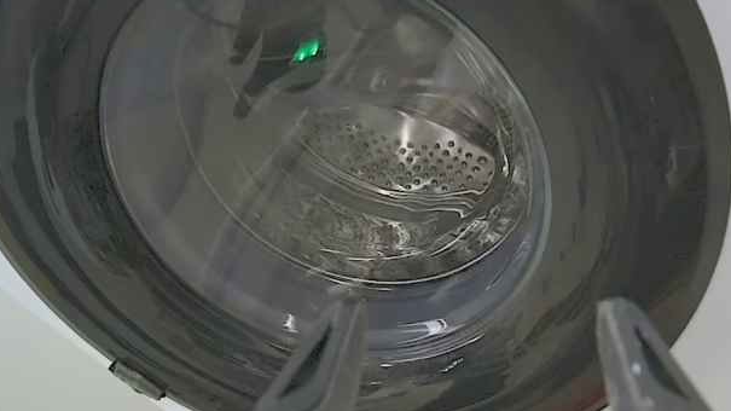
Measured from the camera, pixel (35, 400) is 49.5 in away.
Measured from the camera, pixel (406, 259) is 19.4 in away.
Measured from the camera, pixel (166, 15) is 15.5 in away.
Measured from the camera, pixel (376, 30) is 15.3 in away.
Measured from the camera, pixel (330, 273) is 20.3 in away.
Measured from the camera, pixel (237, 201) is 19.6 in away.
